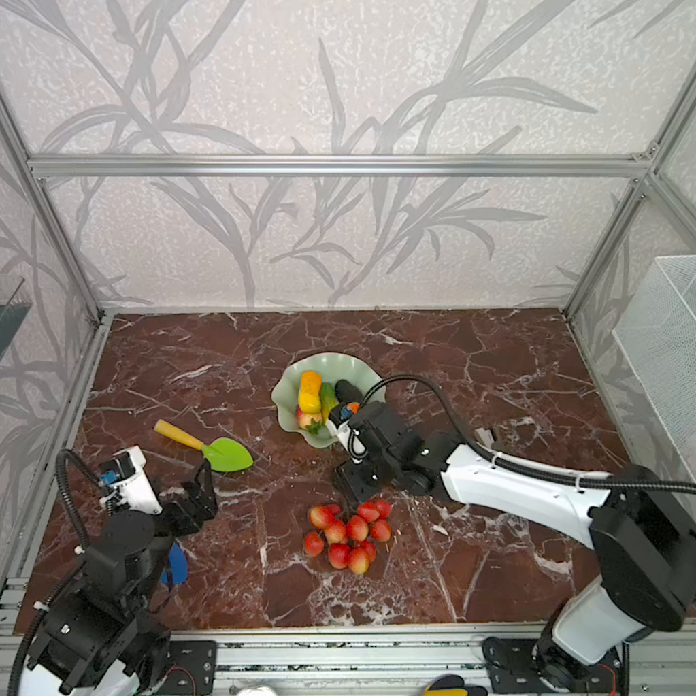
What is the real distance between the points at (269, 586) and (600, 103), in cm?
102.7
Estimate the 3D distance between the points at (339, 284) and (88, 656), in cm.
90.8
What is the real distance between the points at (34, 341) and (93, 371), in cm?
14.5
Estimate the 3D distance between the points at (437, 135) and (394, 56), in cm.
17.0
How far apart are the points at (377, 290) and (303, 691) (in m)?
0.845
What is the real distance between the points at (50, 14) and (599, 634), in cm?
114.9
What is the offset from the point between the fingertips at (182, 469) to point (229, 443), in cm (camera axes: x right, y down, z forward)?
3.0, 0.5, 24.5
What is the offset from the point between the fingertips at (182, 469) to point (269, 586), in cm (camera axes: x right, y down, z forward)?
12.4, 21.3, 8.0
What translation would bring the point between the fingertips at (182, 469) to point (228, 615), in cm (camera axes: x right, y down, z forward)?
6.0, 24.8, 5.6
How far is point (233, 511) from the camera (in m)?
0.913
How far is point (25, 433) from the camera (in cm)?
99.7
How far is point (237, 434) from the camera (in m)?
1.017
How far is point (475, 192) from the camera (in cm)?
104.5
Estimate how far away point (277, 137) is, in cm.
94.3
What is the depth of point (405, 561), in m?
0.859
